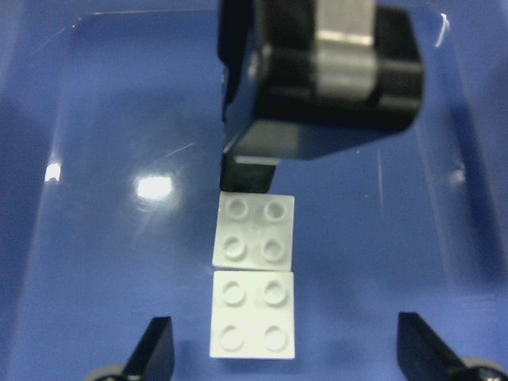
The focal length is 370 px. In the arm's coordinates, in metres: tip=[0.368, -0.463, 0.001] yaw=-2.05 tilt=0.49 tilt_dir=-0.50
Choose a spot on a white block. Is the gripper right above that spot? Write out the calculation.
White block: pixel (252, 319)
Where the gripper would land: (282, 323)
Gap right in the image ≈ -0.013 m
Gap up in the image ≈ 0.001 m
Image right, in the arm's axes = (cos(yaw), sin(yaw)) = (cos(-2.05), sin(-2.05)) = (-0.461, -0.887)
Image up, in the arm's axes = (-sin(yaw), cos(yaw)) = (0.887, -0.461)
Move = gap right * image right + gap up * image up = -0.013 * (-0.461, -0.887) + 0.001 * (0.887, -0.461) = (0.007, 0.011) m
Target = tip + move = (0.368, -0.463) + (0.007, 0.011) = (0.375, -0.452) m
Length of the move = sqrt(0.007^2 + 0.011^2) = 0.013 m
Lined up (within 0.02 m)? 0.013 < 0.02, so yes
